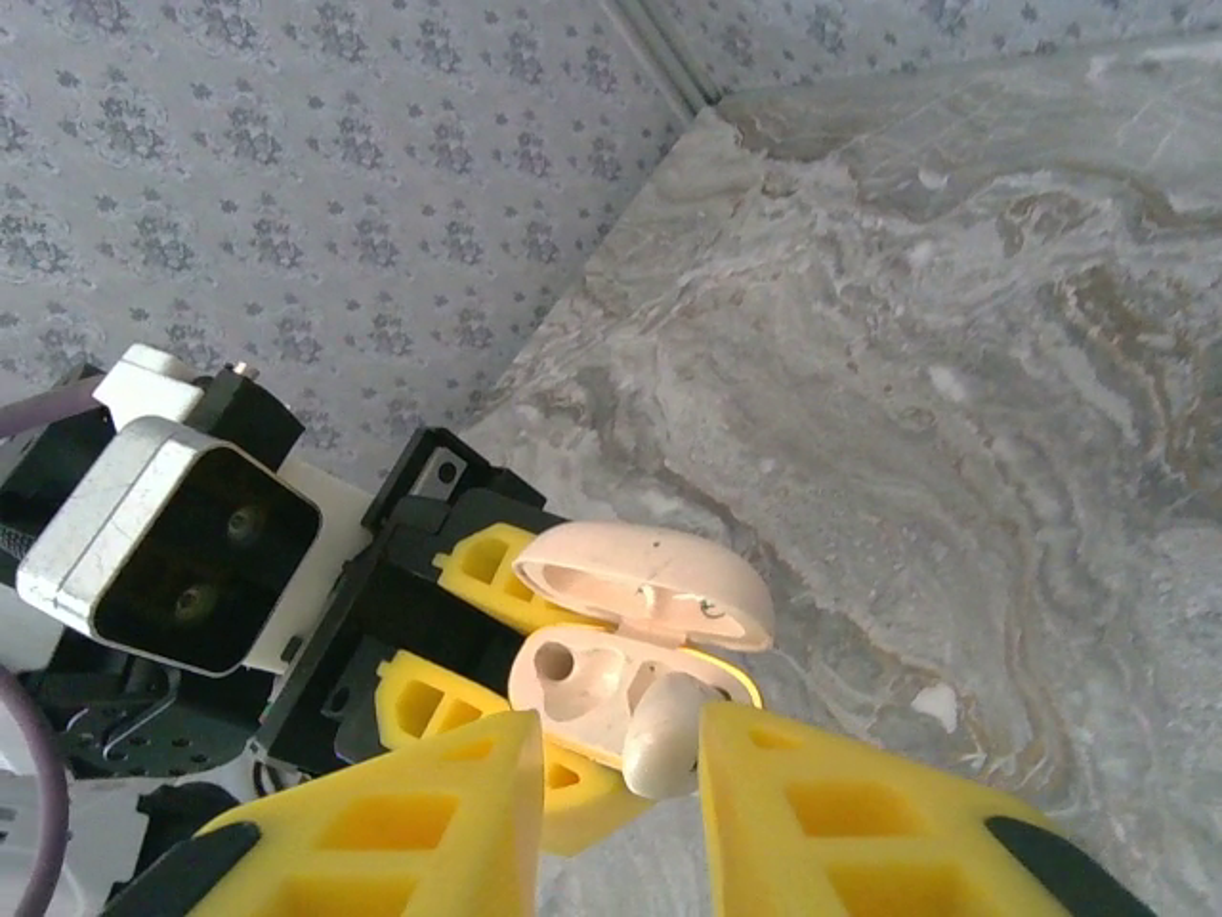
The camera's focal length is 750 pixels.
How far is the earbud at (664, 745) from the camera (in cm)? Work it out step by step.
Actual size: about 2.2 cm
Edge pixels: (648, 799), (685, 675)
Size in pixels = sqrt((685 - 648)^2 + (799 - 675)^2) = 129 px
Depth = focal length * actual size / size in pixels = 750 * 2.2 / 129 = 12.8 cm
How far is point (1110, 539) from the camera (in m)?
0.32
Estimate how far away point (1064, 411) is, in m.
0.36
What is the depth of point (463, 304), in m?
0.76
